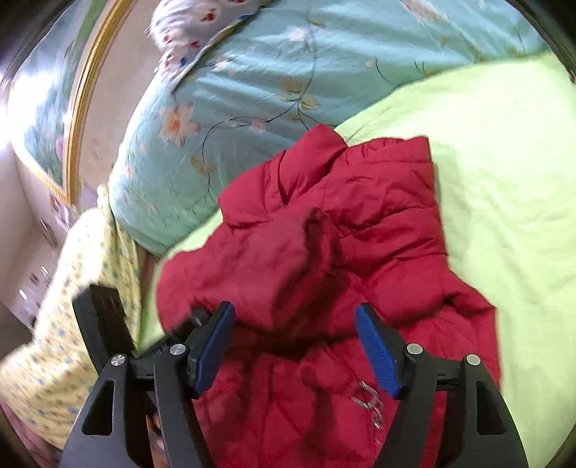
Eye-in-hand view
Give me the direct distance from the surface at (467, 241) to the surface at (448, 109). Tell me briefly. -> Roughly 20.2 cm in a straight line.
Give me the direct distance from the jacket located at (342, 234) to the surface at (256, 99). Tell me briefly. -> Roughly 30.2 cm in a straight line.
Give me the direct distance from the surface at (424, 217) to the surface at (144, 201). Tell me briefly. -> Roughly 67.6 cm in a straight line.
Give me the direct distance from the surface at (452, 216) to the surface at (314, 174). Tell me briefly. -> Roughly 19.0 cm in a straight line.
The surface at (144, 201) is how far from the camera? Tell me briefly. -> The depth is 54.1 cm.
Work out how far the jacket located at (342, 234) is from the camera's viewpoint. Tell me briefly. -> I'd estimate 21.0 cm.
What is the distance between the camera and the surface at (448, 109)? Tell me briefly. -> I'd say 20.8 cm.
